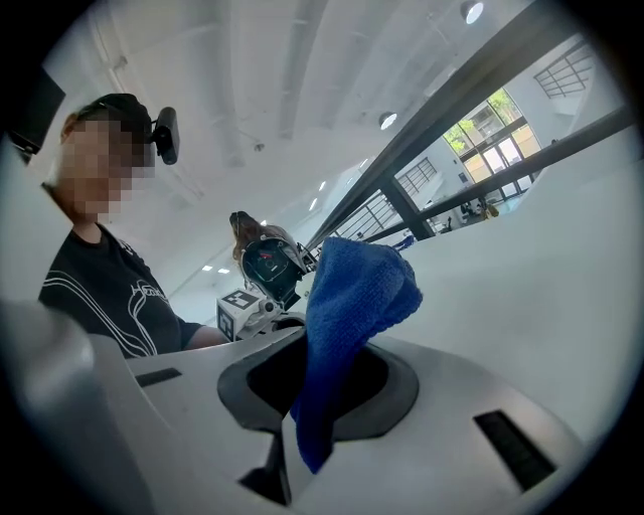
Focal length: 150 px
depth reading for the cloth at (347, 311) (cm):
8.0
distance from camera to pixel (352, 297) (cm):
8.3
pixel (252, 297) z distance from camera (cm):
26.8
